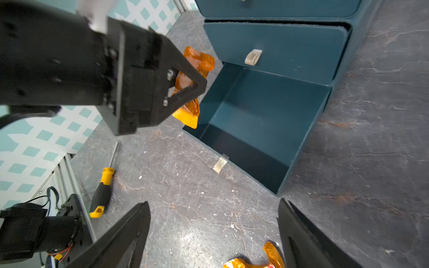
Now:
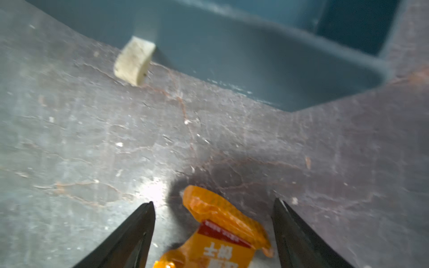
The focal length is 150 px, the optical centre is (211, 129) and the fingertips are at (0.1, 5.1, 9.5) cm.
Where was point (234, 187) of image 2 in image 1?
[249, 228]
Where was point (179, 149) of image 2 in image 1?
[227, 202]
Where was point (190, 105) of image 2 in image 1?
[235, 183]
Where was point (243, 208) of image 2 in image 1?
[252, 241]
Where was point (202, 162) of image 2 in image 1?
[236, 211]
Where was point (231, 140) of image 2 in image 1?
[251, 204]
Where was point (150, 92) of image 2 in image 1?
[220, 173]
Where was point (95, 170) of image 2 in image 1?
[189, 202]
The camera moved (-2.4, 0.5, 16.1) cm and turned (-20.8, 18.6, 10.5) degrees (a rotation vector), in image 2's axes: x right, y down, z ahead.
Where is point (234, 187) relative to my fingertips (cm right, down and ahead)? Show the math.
In image 1: (249, 228)
Lens distortion: small, but non-square pixels can throw off triangulation
Depth by eye ≈ 10.4 cm
Right of the camera ≈ 1.6 cm
Down from the camera ≈ 3.7 cm
Offset = (right, down, depth) - fingertips = (1.6, 3.7, 10.4) - (0.1, 5.1, 9.5) = (1.5, -1.4, 0.9) cm
Would closing now pinch that exact spot? maybe
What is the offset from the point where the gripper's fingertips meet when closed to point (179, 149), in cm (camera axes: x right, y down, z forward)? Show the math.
In image 1: (227, 202)
Lens distortion: small
Corrected for the turn = (227, 202) rotated by (20.8, -18.6, -10.5) degrees = (186, 143)
Disparity in x = 186 - 179 = 7 px, too small to triangulate
Depth by eye ≈ 11.2 cm
Right of the camera = (x - centre x) · depth / focal length = (179 - 211) · 11.2 / 150 = -2.4 cm
Down from the camera = (y - centre y) · depth / focal length = (149 - 129) · 11.2 / 150 = 1.5 cm
Offset = (right, down, depth) - fingertips = (-2.4, 1.5, 11.2) - (0.1, 5.1, 9.5) = (-2.5, -3.6, 1.7) cm
Would closing now pinch that exact spot? no
